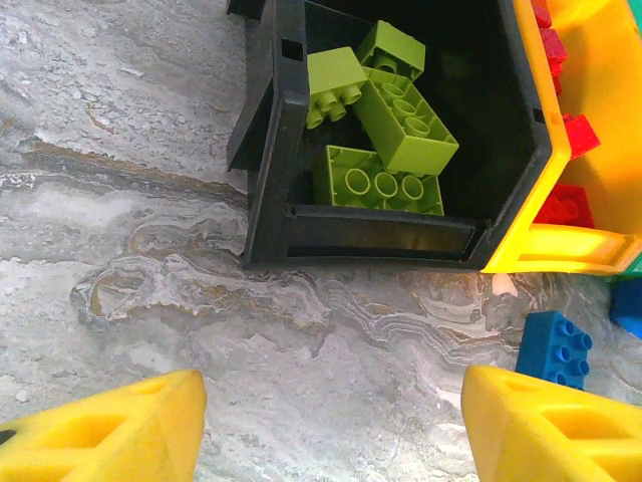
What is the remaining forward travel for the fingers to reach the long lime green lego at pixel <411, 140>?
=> 10.7 cm or so.
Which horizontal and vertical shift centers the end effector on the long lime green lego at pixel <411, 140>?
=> I'd say 3.5 cm to the right and 3.7 cm up.
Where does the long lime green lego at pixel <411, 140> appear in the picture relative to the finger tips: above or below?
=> The long lime green lego at pixel <411, 140> appears above the finger tips in the picture.
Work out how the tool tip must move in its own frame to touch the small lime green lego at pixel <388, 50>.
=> About 3.0 cm to the right, 7.3 cm up and 15.9 cm forward.
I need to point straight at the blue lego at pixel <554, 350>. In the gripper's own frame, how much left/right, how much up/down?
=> To line the gripper up with the blue lego at pixel <554, 350> in its own frame, it should move 12.6 cm to the right and 7.8 cm down.
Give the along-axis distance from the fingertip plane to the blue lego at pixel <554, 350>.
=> 10.4 cm forward.
